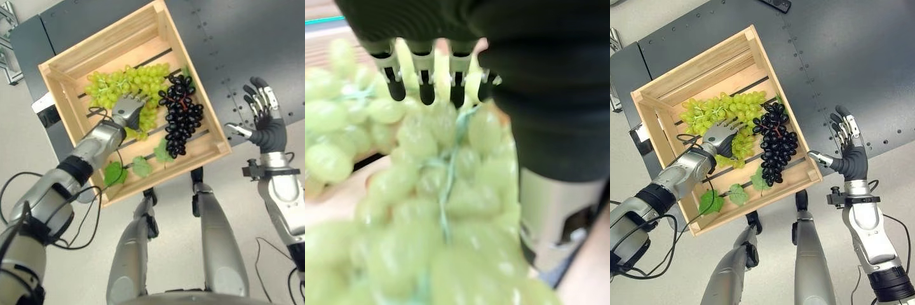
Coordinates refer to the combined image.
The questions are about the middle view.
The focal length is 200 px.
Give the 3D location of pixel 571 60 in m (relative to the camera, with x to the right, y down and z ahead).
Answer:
(0.024, -0.020, 0.045)

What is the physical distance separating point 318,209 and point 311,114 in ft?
0.297

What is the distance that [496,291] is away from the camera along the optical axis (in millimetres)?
77

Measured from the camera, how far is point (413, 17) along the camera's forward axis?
0.228 feet

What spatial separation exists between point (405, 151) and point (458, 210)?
51mm

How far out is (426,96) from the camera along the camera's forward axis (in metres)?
0.158

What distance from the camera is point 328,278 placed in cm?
9.3

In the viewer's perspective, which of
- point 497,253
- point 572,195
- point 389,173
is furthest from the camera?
point 389,173

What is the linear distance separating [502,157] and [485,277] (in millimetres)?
69

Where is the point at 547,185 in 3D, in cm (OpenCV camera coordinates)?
(3.0, 1.1, 6.7)

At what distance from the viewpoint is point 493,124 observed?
0.131 meters

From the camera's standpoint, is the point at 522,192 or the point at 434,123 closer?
the point at 522,192

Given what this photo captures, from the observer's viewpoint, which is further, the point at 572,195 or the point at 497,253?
the point at 497,253

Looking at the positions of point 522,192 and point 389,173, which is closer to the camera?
point 522,192

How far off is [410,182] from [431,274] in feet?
0.173

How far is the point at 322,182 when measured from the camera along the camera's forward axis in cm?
17.3

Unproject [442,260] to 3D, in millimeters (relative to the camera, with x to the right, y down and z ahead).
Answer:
(-7, 48, 86)

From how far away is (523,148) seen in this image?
66mm

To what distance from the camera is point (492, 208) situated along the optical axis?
0.111m

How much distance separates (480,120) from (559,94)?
81mm

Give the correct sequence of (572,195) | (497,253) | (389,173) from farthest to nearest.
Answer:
(389,173)
(497,253)
(572,195)

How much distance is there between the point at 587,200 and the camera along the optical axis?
66 millimetres
